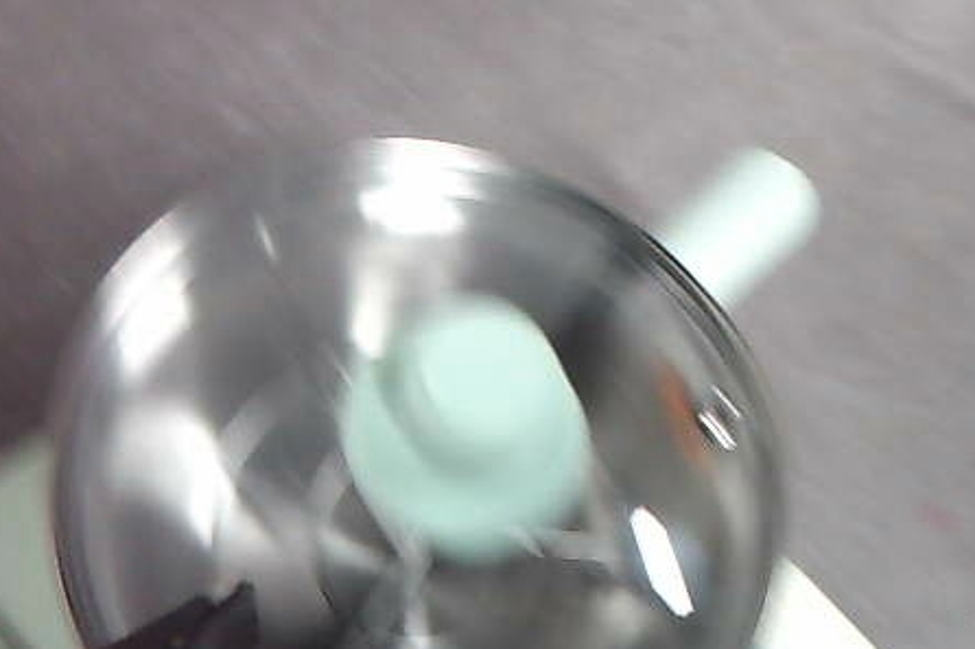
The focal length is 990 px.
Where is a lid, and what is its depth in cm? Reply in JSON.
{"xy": [392, 385], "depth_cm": 18.8}
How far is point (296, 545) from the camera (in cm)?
22.5
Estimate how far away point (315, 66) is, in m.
0.429
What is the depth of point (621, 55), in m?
0.485
